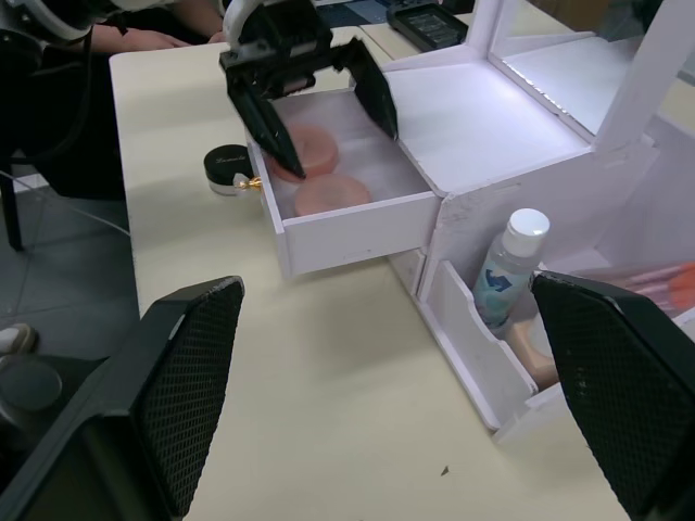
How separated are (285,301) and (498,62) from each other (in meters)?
0.264

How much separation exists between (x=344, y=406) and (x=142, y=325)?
0.237 meters

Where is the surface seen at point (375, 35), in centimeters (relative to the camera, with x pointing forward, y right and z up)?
(68.0, 4.4, 35.6)

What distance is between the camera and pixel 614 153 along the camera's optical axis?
10.95 inches

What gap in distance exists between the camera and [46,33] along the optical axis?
29.4cm

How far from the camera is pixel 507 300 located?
27.5 cm

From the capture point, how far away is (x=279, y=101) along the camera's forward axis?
31.7cm

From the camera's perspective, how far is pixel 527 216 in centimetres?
24.3

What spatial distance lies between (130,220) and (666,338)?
401 mm

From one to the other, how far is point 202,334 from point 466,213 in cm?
21.7

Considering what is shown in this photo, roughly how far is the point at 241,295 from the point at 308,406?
20.7cm

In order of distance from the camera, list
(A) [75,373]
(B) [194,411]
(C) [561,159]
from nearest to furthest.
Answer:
(B) [194,411]
(C) [561,159]
(A) [75,373]

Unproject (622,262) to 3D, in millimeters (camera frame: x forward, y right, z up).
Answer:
(341, 222, -4)

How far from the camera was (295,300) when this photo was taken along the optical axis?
0.335m

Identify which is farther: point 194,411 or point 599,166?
point 599,166

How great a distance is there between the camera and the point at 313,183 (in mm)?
297

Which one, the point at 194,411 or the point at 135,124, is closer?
the point at 194,411

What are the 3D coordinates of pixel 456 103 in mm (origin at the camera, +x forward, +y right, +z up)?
(318, 82, 115)

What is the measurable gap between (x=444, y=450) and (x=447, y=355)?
6.4cm

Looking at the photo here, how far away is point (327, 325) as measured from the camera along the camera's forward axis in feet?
1.062

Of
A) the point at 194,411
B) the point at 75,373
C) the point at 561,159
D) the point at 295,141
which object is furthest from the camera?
the point at 75,373

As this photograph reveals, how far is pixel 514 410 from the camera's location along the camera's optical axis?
0.251m

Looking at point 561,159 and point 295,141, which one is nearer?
point 561,159
